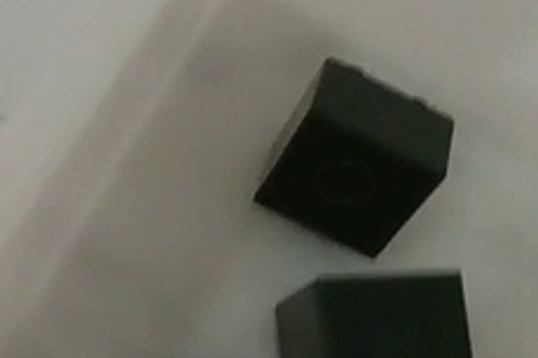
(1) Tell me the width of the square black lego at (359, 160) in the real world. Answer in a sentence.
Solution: The estimated width of the square black lego at (359, 160) is 3.4 cm.
